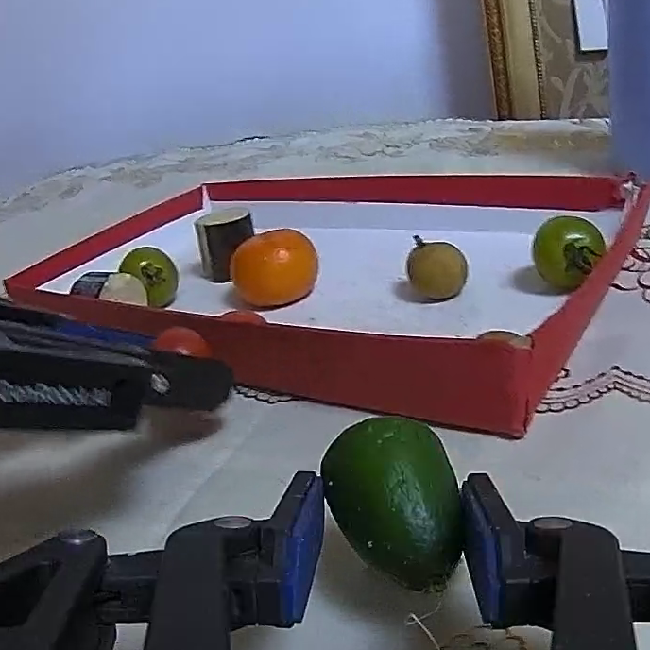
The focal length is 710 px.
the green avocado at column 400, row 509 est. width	1 in
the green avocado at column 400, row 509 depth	5 in
